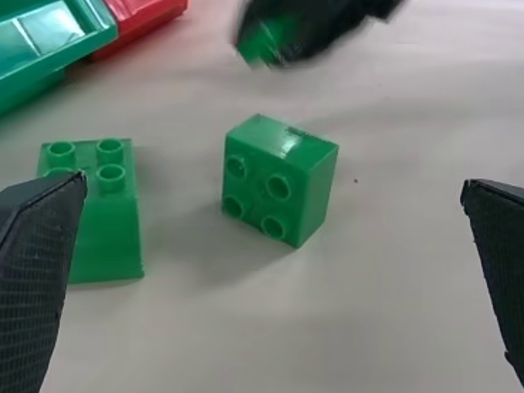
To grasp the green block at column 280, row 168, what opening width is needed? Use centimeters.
3.7 centimeters

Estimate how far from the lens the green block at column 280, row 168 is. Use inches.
6.8 inches

